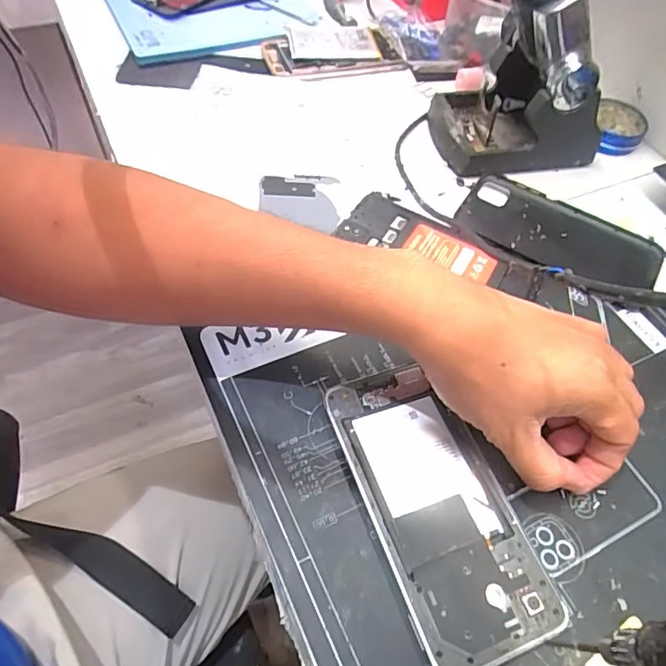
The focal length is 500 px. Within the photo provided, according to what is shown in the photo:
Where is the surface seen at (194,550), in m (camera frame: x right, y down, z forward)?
(-0.122, 0.192, 0.439)

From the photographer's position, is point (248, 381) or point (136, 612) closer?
point (248, 381)

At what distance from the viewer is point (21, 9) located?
0.729 m

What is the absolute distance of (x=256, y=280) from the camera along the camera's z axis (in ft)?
0.846

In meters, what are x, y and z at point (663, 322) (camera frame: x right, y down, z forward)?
(0.247, -0.008, 0.377)

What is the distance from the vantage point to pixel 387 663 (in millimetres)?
238

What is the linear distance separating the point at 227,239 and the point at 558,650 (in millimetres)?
264

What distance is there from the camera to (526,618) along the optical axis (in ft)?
0.811

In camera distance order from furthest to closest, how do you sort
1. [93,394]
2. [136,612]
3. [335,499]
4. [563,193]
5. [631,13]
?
[93,394] > [631,13] > [563,193] > [136,612] > [335,499]

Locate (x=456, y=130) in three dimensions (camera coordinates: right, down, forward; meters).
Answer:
(0.111, -0.182, 0.457)

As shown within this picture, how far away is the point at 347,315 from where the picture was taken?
0.861ft

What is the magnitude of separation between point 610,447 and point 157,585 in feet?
1.175

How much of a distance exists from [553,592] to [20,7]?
935 mm

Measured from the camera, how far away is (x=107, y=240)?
0.805 ft

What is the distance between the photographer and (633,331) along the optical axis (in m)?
0.370

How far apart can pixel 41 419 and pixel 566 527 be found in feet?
3.789

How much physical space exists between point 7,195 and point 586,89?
422 mm

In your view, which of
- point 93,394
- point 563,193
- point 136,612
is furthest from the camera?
point 93,394

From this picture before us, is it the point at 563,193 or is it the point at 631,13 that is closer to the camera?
the point at 563,193

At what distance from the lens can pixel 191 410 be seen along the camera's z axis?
1.156m

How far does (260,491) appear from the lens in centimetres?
28.0

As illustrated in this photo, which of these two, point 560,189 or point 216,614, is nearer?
point 216,614

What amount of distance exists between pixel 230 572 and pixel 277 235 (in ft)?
1.096
